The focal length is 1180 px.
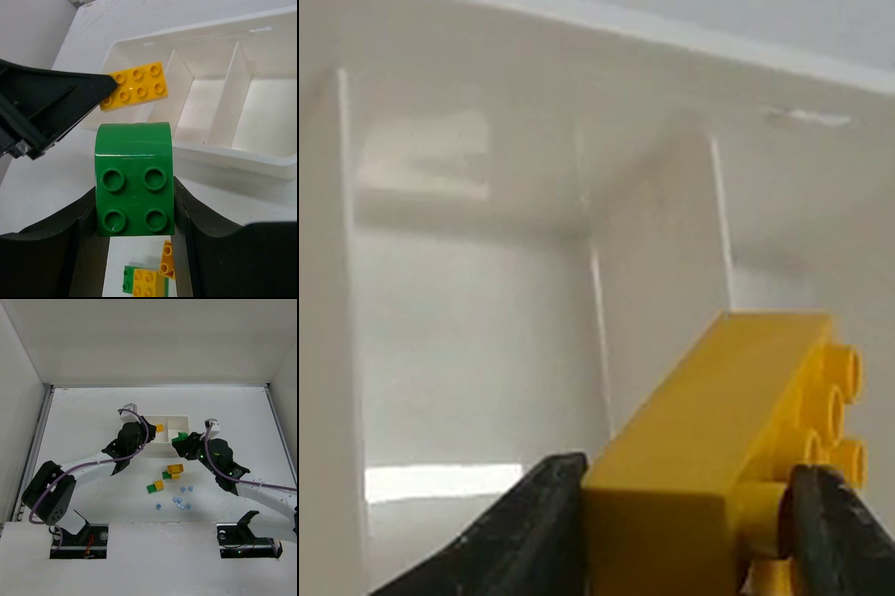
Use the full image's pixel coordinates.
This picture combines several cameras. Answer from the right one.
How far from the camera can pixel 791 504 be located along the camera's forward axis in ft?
0.44

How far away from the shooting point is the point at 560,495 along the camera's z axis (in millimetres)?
128

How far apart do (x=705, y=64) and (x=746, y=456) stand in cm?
13.7

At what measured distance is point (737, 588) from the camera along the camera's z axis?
13.0 cm

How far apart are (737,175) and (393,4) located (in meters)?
0.11

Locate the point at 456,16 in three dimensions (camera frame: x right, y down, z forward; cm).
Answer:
(-2.6, -5.3, 23.1)

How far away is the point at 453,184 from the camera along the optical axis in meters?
0.29

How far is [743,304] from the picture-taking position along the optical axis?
13.78 inches

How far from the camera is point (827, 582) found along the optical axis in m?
0.10

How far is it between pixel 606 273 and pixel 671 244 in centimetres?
3.8

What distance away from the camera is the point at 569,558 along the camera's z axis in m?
0.12

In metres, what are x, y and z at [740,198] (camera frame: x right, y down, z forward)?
(0.040, -0.027, 0.319)

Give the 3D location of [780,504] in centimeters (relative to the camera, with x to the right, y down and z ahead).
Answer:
(2.1, 2.4, 13.5)

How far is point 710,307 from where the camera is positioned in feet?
0.89

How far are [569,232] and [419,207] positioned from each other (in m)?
0.04

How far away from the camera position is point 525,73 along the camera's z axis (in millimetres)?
252
